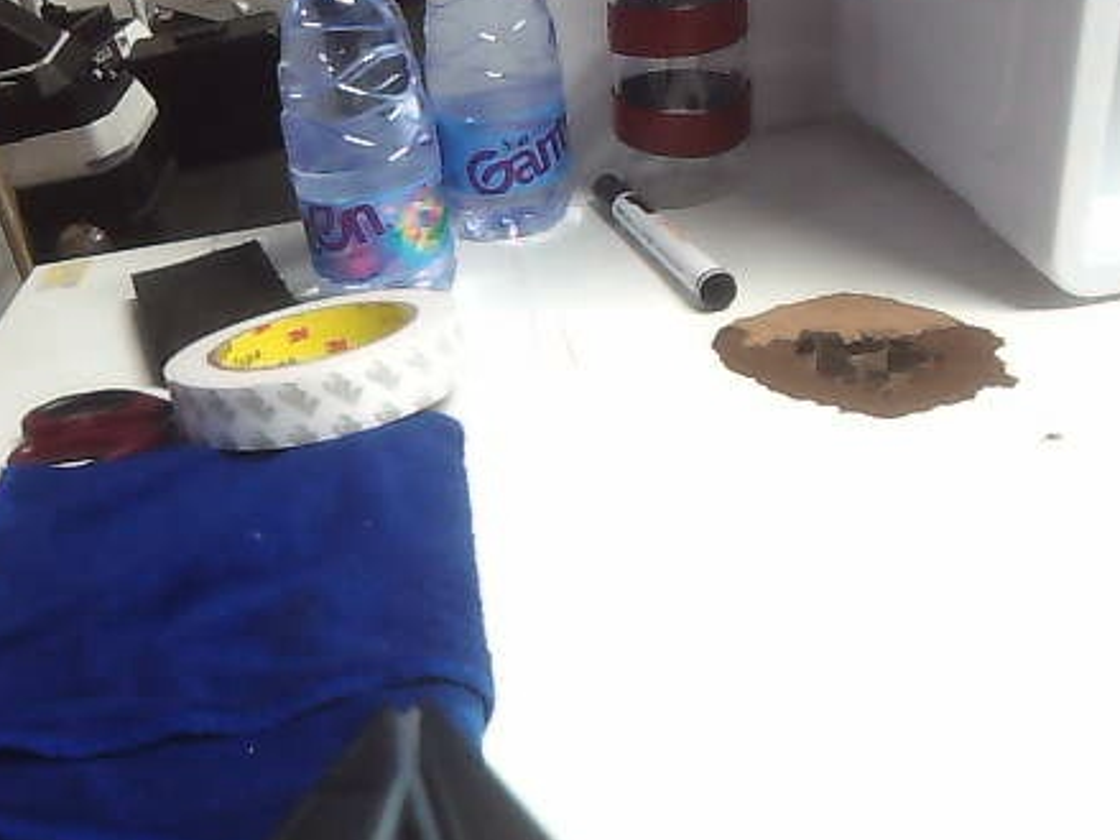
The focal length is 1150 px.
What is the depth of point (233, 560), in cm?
37.6
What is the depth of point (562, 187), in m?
0.59
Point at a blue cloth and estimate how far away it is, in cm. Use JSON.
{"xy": [34, 751], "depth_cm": 33.0}
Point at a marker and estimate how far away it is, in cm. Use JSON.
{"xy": [707, 284], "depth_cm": 48.7}
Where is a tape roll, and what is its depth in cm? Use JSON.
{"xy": [327, 368], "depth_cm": 41.6}
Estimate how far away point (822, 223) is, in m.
0.54
